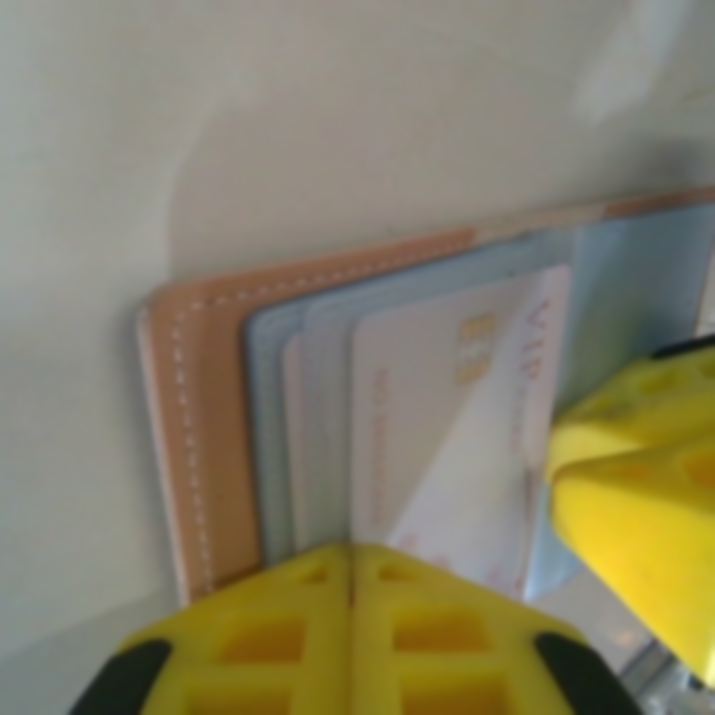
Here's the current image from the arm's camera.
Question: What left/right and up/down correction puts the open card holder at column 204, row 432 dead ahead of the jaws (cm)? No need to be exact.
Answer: Needs 2 centimeters left and 3 centimeters up to point at the open card holder at column 204, row 432.

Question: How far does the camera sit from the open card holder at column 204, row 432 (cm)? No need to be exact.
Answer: Close to 7 centimeters.

